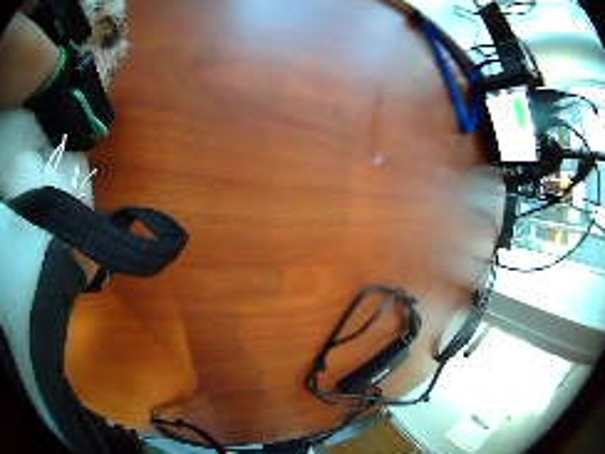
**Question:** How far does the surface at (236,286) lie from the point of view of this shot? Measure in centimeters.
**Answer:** 13.8 centimeters

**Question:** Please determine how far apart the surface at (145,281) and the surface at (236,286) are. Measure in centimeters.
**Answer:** 7.0 centimeters

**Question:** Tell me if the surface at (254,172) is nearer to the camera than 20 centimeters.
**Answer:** yes

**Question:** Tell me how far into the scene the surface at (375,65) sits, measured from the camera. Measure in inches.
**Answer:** 5.6 inches

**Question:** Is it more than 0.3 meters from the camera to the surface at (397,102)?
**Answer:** no

